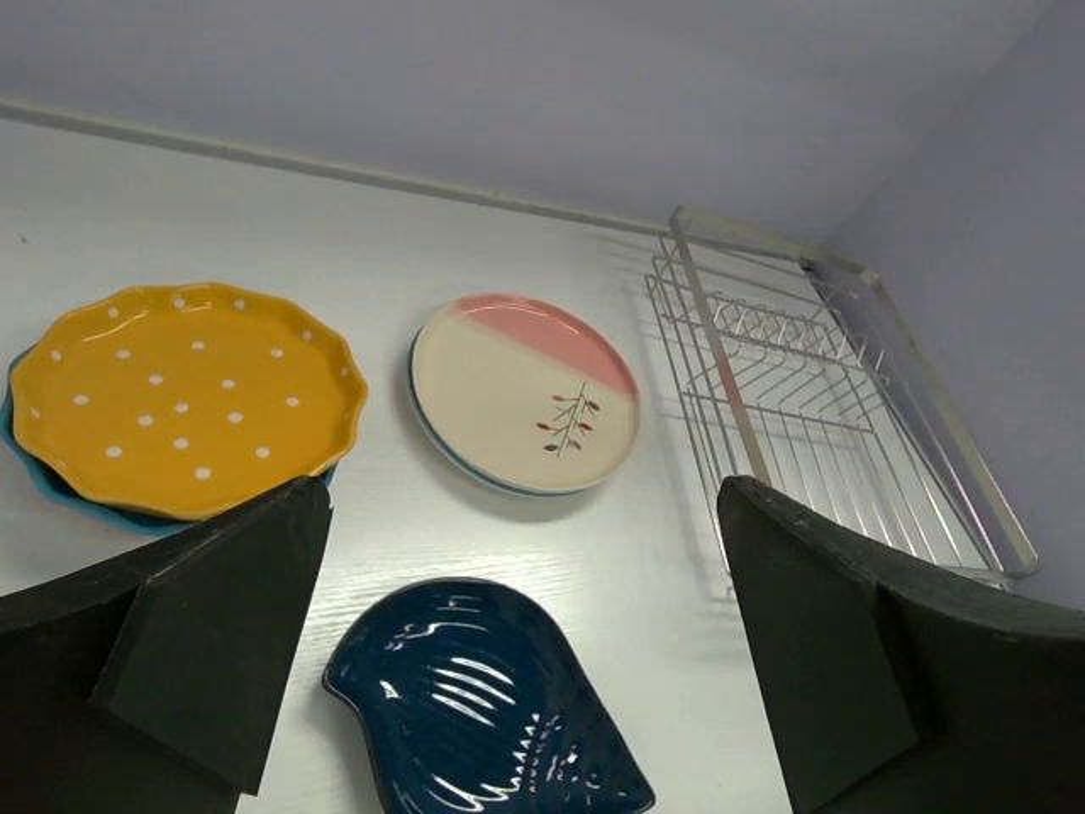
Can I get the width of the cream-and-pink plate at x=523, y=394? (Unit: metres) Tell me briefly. The cream-and-pink plate at x=523, y=394 is approximately 0.203 m in width.
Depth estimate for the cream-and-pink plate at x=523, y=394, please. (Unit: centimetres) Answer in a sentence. The estimated depth of the cream-and-pink plate at x=523, y=394 from the camera is 56.7 cm.
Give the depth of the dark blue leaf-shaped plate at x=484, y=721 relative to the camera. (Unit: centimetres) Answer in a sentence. From the viewpoint of this photo, the dark blue leaf-shaped plate at x=484, y=721 is 39.2 cm away.
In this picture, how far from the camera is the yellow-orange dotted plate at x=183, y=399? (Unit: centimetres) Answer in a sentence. From the lens, the yellow-orange dotted plate at x=183, y=399 is about 41.3 cm away.
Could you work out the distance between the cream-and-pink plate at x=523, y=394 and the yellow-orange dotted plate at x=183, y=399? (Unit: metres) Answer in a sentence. Measured in 3D, the distance from the cream-and-pink plate at x=523, y=394 to the yellow-orange dotted plate at x=183, y=399 is 0.258 m.
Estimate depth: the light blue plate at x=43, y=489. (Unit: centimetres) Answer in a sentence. The camera is separated from the light blue plate at x=43, y=489 by 34.7 cm.
